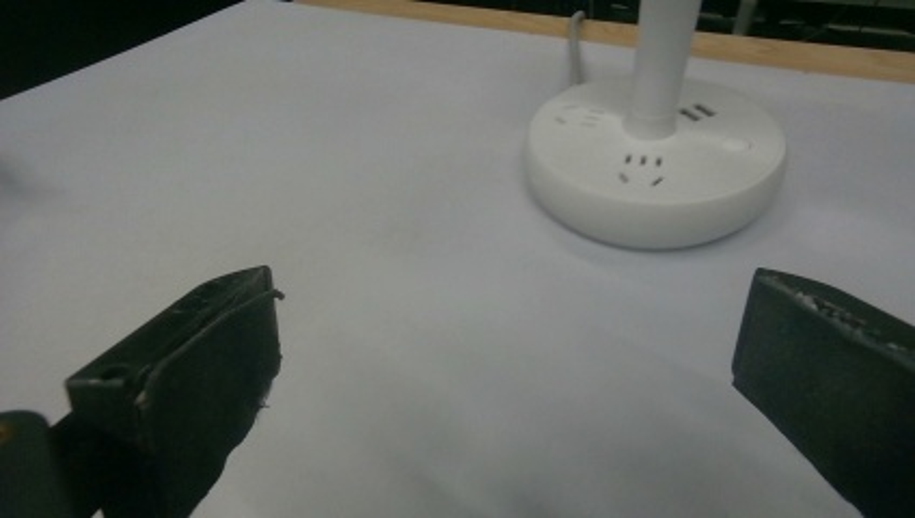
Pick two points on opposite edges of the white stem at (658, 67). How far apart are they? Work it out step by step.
Real size ≈ 2.0 cm
Edge pixels: (636, 63), (682, 72)
Size in pixels = sqrt((682 - 636)^2 + (72 - 63)^2) = 47 px
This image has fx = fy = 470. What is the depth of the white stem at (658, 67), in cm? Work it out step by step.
Distance = focal length * real size / size in pixels = 470 * 2.0 / 47 = 20.0 cm
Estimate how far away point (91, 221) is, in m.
0.277
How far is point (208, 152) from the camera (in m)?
0.320
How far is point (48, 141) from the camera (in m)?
0.359
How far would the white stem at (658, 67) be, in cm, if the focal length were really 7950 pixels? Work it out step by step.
Distance = focal length * real size / size in pixels = 7950 * 2.0 / 47 = 338.3 cm
